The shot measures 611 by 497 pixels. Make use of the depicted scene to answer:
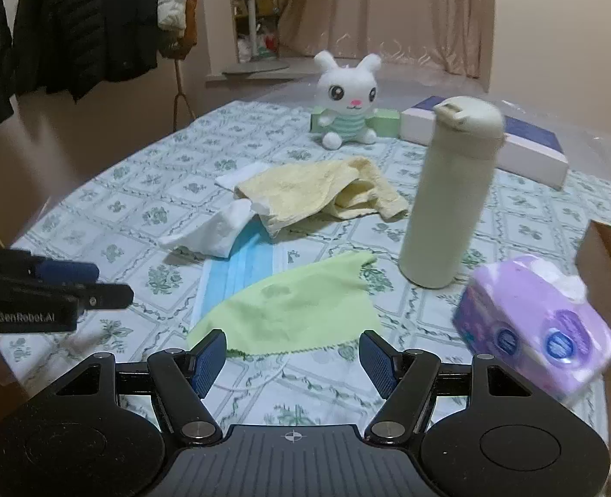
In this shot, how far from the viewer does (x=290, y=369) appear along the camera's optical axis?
0.797ft

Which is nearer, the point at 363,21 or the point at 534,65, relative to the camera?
the point at 534,65

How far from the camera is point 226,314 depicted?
274mm

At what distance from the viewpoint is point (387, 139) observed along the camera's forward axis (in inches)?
24.68

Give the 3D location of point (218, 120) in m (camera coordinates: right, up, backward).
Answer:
(-0.210, 0.314, -0.729)

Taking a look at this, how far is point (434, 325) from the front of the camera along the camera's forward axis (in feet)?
0.895

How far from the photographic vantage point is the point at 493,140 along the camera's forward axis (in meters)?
0.215

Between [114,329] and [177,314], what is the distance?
70mm

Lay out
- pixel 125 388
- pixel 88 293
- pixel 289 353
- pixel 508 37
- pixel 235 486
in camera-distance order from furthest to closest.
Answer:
1. pixel 508 37
2. pixel 289 353
3. pixel 88 293
4. pixel 125 388
5. pixel 235 486

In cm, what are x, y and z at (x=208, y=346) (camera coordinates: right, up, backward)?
(-3.4, -3.4, -10.7)

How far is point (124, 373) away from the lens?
0.077 metres

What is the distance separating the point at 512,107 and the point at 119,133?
1.717 m

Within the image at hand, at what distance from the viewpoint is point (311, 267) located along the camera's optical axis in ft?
1.046

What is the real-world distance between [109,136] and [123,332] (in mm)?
1400

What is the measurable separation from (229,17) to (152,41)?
976mm

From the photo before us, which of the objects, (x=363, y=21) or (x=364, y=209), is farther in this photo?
(x=363, y=21)

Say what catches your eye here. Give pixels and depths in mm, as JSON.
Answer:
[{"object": "green cloth", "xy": [293, 306], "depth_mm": 281}, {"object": "blue face mask", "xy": [233, 280], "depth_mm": 320}, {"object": "white sock", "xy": [210, 231], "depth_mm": 330}, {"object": "yellow towel", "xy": [319, 193], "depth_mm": 386}, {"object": "tall cream bottle", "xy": [449, 193], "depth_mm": 252}, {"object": "purple tissue pack", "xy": [539, 323], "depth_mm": 181}]

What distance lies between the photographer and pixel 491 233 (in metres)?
0.374
